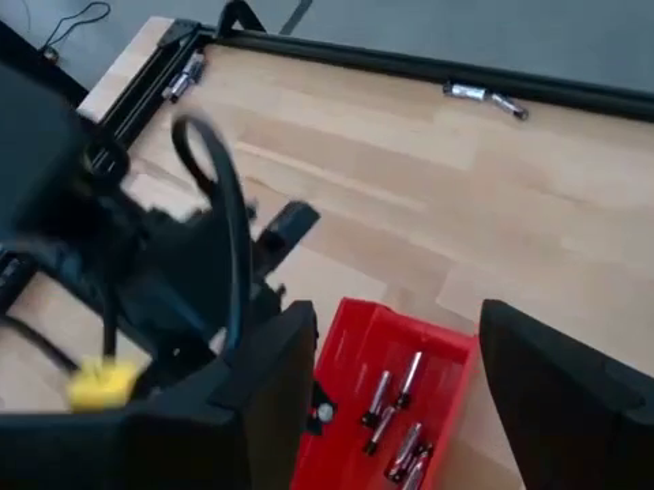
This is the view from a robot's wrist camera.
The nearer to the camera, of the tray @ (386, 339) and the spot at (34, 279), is the tray @ (386, 339).
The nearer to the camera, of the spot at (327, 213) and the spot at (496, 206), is the spot at (496, 206).
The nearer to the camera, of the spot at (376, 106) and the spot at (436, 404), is the spot at (436, 404).
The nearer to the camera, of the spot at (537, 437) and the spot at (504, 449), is the spot at (537, 437).
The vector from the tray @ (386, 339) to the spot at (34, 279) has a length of 0.537 m.
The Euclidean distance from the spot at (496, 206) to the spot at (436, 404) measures 0.195 m.
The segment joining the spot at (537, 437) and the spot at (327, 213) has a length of 0.429 m.
